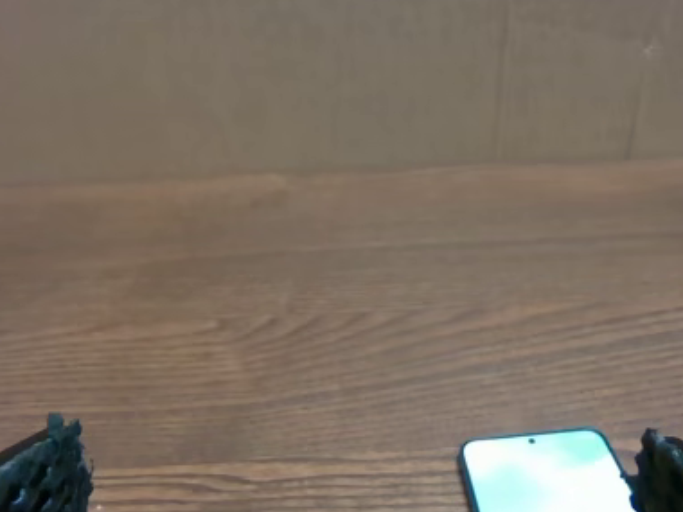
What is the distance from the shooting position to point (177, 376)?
36.5 centimetres

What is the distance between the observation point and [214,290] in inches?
17.45

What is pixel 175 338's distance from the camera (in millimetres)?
397

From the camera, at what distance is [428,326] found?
0.391m

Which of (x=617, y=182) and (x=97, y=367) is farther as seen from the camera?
(x=617, y=182)

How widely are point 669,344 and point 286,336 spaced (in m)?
0.246

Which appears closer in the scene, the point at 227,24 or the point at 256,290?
the point at 256,290

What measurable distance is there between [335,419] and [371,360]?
0.174 feet

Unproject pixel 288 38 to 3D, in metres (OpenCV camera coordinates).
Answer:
(-0.051, -0.210, 0.566)

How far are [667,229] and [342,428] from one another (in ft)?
1.120

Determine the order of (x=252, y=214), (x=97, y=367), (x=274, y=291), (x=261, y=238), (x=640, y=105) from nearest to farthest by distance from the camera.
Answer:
(x=97, y=367) < (x=274, y=291) < (x=261, y=238) < (x=252, y=214) < (x=640, y=105)

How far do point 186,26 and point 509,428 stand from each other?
46.7 cm

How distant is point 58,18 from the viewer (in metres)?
0.561

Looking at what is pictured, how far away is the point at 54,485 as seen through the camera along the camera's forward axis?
0.292 ft

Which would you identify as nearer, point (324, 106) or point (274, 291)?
point (274, 291)

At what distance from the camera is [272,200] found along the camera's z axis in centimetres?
57.2

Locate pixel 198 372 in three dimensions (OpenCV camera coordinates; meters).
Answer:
(-0.088, 0.073, 0.367)

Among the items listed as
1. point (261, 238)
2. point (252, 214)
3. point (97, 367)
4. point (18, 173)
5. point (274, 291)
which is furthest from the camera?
point (18, 173)

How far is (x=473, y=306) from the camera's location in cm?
40.7

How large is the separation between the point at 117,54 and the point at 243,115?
0.432 ft

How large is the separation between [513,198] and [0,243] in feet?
1.534

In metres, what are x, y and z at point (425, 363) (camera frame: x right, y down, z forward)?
(0.052, 0.067, 0.360)

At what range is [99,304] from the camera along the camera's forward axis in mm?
436
